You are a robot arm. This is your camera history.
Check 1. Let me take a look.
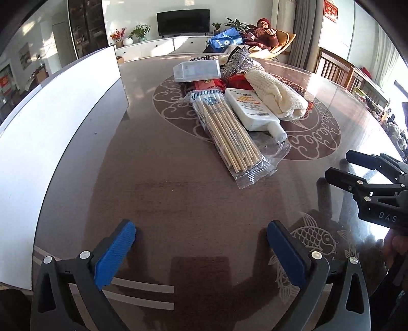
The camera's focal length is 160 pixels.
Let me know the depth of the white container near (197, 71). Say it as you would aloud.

twenty-one centimetres

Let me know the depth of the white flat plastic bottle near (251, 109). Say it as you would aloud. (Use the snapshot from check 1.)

nineteen centimetres

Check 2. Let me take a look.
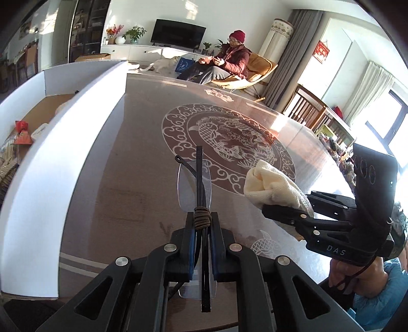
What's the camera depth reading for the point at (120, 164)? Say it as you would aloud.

twenty-one centimetres

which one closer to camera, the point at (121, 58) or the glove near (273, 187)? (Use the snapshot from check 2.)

the glove near (273, 187)

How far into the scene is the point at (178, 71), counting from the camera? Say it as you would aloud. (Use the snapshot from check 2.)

two hundred thirty-three centimetres

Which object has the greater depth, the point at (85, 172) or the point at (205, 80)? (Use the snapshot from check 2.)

the point at (205, 80)

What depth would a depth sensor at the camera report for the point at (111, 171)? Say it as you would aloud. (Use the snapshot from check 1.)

sixteen centimetres

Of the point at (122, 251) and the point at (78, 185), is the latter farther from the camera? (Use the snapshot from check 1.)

yes

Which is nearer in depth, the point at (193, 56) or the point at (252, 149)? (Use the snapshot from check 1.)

the point at (252, 149)

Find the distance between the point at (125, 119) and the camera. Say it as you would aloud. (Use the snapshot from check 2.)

twenty-eight centimetres

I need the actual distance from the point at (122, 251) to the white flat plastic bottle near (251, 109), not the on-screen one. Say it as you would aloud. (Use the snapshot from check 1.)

twenty-one centimetres

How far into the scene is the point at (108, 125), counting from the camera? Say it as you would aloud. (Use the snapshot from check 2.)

twenty-six centimetres

